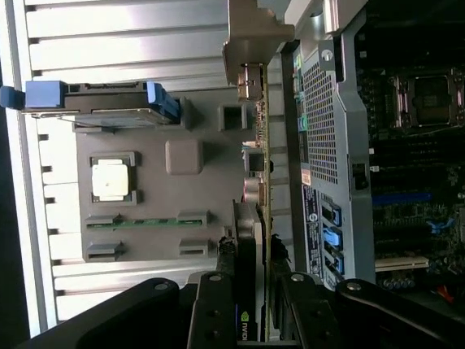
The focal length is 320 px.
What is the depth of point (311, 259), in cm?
39.6
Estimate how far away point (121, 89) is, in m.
0.248
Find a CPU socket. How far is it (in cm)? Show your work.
Location: (430, 97)
Endpoints: (395, 102), (463, 97)
Size in the image = √((463 - 395)² + (102 - 97)²) = 68 px
Real size ≈ 8.6 cm
Depth = focal length × real size / size in the image = 320 × 8.6 / 68 = 40.5 cm
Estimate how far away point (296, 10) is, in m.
0.299
